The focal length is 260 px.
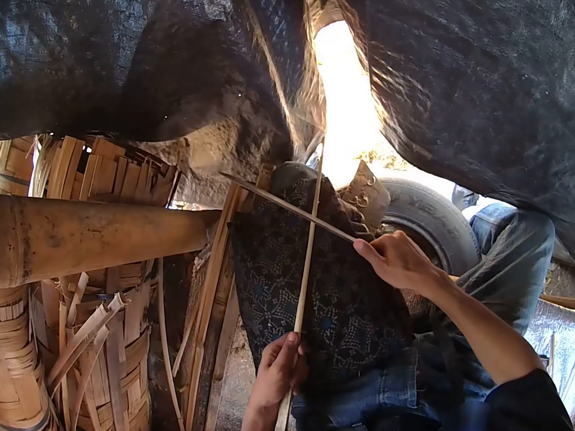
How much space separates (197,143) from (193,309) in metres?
0.416

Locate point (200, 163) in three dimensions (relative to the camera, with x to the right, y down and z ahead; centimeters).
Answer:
(-24.2, -14.2, 69.0)

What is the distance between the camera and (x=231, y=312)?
0.514 m

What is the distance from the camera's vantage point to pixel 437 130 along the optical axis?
346 mm

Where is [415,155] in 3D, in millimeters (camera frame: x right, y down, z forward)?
(252, -121, 467)

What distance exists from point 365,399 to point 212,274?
368 mm

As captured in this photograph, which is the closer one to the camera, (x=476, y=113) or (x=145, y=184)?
(x=476, y=113)

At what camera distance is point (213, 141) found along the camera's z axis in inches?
23.58

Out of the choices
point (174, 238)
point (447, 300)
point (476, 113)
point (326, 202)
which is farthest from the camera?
point (326, 202)

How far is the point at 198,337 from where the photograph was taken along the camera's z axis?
517 millimetres

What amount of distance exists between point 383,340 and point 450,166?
0.343 m

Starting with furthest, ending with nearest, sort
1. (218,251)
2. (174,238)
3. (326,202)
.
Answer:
(218,251) > (326,202) > (174,238)

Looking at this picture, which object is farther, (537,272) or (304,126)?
(304,126)

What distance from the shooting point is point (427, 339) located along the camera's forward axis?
35.6cm

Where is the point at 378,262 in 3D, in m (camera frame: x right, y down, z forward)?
(0.130, 0.068, 0.359)

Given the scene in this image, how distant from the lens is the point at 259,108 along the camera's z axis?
40.7 cm

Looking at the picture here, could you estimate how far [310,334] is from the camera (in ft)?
1.119

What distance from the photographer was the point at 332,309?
1.127 feet

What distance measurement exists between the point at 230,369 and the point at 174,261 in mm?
287

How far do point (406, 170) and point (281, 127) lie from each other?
68.7 cm

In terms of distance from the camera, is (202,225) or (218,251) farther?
(218,251)

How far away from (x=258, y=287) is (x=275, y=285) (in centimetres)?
3.0

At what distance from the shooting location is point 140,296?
0.440 metres
